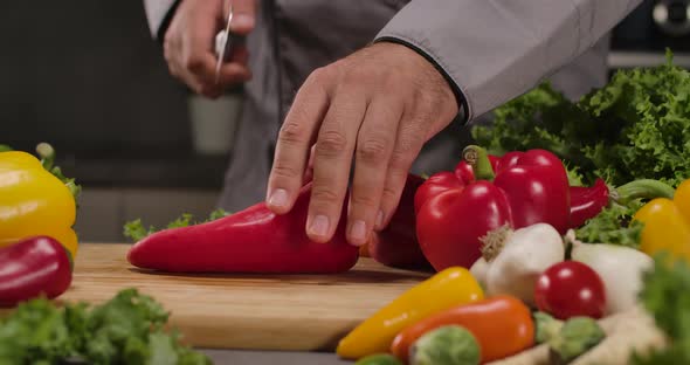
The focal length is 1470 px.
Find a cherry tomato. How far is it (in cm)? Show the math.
Position in the image: (570, 291)
Edge pixels: (536, 286), (605, 296)
Apparent size = √((605 - 536)² + (296 - 286)²) = 70 px
Real size ≈ 3.6 cm
Depth = focal length · real size / apparent size = 1470 · 3.6 / 70 = 75.6 cm
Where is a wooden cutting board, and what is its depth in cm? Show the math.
Position in the image: (246, 300)
Edge pixels: (70, 289), (428, 275)
Apparent size = √((428 - 70)² + (289 - 275)²) = 358 px
Real size ≈ 21.1 cm
Depth = focal length · real size / apparent size = 1470 · 21.1 / 358 = 86.6 cm
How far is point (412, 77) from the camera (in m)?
0.96
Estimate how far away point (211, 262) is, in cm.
96.8
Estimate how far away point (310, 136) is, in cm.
92.8
